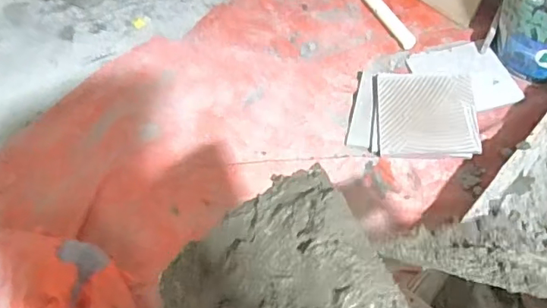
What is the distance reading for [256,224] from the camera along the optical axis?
0.36 m

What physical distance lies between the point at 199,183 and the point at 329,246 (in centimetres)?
52.8

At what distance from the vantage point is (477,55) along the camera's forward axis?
87.6cm

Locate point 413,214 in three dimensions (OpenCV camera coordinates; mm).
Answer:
(200, 86, 744)

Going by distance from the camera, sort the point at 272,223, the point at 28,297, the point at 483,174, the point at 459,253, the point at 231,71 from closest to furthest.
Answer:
the point at 272,223 < the point at 459,253 < the point at 28,297 < the point at 483,174 < the point at 231,71

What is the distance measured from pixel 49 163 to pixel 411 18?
691mm

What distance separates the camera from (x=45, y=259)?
67.3cm

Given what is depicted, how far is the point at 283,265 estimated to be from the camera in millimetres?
337

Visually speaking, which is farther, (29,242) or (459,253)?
(29,242)

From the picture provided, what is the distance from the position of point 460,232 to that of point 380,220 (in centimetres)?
32.8

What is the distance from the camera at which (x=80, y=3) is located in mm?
1127

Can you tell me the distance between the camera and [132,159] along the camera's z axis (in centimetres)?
85.8

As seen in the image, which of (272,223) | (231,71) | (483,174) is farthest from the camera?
(231,71)

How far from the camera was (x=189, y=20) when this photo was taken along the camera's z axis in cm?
107.6

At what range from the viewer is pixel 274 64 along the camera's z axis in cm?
92.8

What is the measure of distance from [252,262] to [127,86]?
0.68m

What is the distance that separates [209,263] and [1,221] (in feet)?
1.95

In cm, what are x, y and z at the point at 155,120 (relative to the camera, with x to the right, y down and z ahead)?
(-19.9, -5.7, 89.5)

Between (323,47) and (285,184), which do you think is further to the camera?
(323,47)

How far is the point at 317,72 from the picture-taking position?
0.91 m

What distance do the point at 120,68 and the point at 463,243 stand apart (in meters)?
0.75

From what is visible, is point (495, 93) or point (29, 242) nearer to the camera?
point (29, 242)

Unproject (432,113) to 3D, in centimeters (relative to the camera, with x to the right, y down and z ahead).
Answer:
(24.5, -6.2, 79.3)
